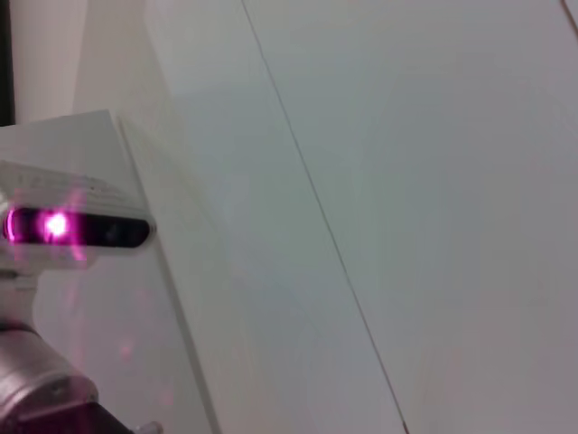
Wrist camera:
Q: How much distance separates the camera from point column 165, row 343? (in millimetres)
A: 1293
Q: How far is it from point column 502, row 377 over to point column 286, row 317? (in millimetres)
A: 371
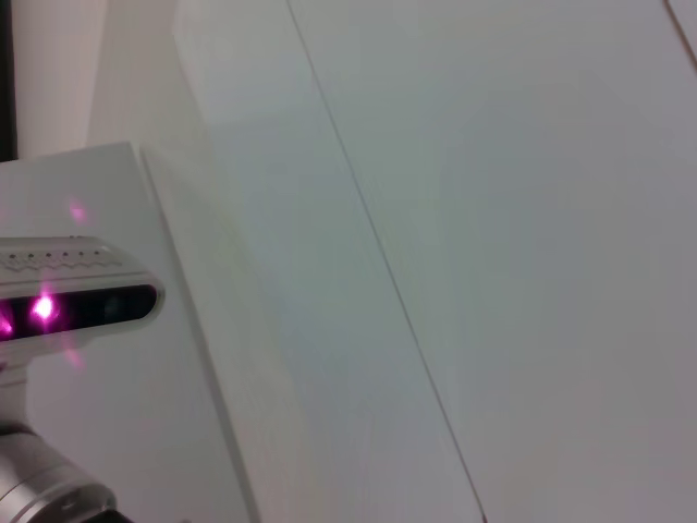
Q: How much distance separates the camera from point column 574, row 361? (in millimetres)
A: 483
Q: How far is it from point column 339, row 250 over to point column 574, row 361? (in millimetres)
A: 315
